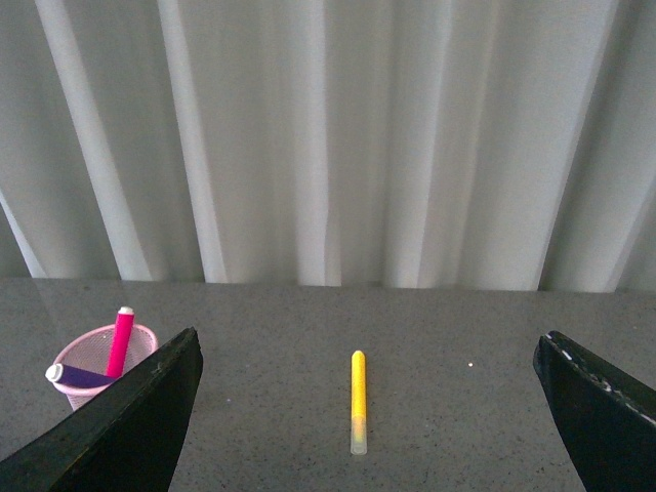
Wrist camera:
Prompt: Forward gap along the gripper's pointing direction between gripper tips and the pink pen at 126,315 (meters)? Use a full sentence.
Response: The remaining forward travel before the fingers are even with the pink pen at 126,315 is 0.23 meters.

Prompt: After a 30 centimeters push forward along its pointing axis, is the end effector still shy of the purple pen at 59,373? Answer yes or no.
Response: No

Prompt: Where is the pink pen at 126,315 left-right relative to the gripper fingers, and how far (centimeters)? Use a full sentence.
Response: The lateral shift required before the jaws line up with the pink pen at 126,315 is 20 centimeters left.

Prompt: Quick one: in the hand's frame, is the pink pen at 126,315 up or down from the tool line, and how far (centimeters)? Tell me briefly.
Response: The gripper should go 18 centimeters down.

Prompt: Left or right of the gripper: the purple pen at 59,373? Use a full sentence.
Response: To reach the purple pen at 59,373, the hand has to go left.

